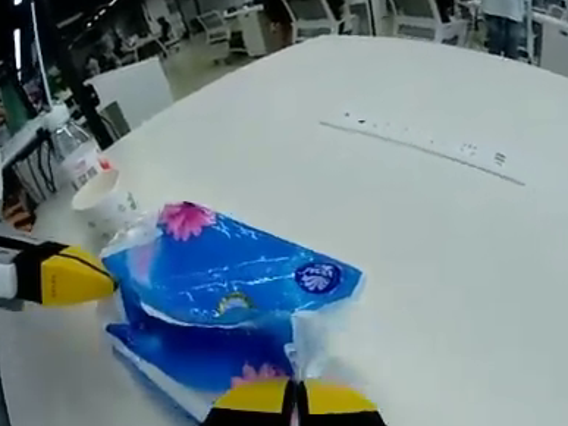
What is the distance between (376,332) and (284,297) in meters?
0.100

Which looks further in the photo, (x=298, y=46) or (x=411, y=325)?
(x=298, y=46)

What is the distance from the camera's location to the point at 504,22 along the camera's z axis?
1.625 metres

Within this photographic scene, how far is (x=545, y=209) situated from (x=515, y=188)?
41 mm

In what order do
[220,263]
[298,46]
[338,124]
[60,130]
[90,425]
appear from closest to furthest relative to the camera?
[220,263], [90,425], [60,130], [338,124], [298,46]

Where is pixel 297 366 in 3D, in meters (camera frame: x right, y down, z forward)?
(0.005, 0.060, 0.112)

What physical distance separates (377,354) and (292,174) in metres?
0.230

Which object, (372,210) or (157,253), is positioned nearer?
(157,253)

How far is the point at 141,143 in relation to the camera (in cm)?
57.9

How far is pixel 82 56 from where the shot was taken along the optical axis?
4123 mm

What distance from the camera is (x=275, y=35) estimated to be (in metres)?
3.244

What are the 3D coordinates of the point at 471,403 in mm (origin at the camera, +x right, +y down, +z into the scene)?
(119, 117, 141)

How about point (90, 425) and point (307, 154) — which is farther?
point (307, 154)

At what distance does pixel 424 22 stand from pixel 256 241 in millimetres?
2597

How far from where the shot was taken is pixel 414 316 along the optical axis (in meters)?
0.199

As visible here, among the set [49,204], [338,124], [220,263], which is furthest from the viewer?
[49,204]

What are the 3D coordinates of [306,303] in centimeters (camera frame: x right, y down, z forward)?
(1.0, 4.0, 13.3)

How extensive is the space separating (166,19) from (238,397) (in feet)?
20.461

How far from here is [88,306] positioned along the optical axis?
0.915 feet

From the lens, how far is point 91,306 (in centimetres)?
27.7

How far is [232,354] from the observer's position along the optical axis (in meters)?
0.126

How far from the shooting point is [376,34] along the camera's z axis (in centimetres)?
311.7

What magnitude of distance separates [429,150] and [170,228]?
1.001ft
